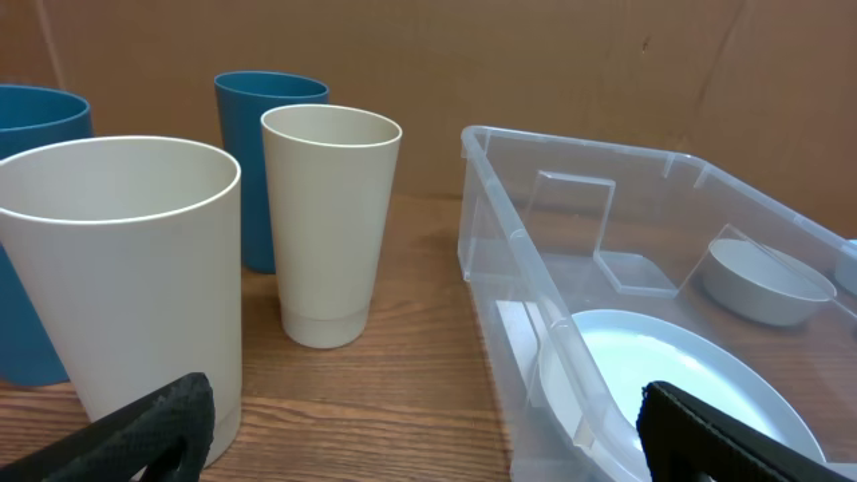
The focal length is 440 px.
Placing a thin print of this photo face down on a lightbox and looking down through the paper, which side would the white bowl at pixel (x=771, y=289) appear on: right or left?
Left.

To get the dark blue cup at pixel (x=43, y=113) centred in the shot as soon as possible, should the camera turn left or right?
Left.

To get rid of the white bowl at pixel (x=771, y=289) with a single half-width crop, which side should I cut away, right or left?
Right.

